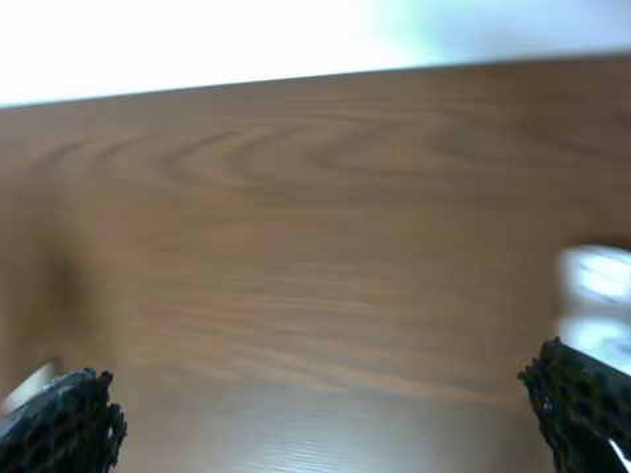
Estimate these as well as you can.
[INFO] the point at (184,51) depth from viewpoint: 48.0 cm
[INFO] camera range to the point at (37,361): 51.4 cm
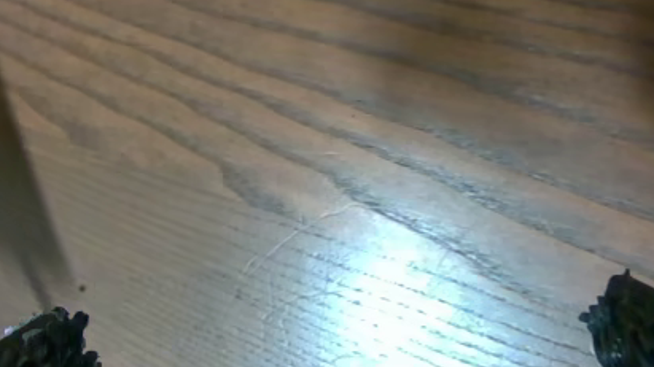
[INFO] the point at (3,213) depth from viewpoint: 24.5 cm
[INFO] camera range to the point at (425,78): 15.2 cm
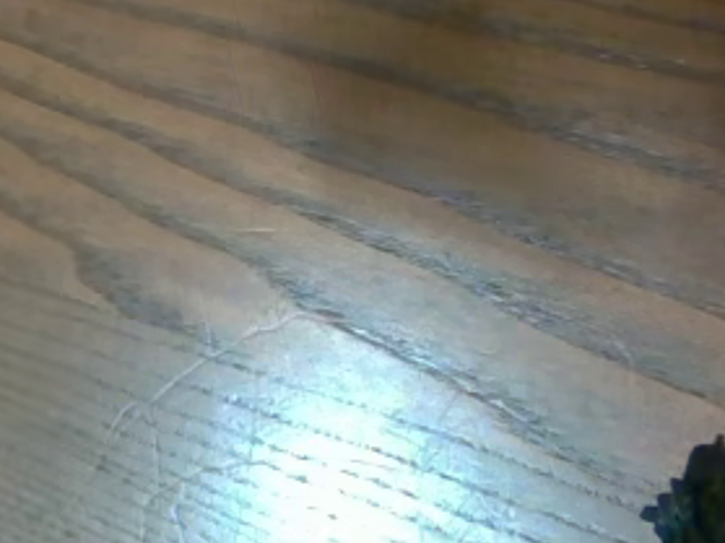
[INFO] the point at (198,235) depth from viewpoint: 16.9 cm
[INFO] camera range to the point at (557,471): 16.0 cm
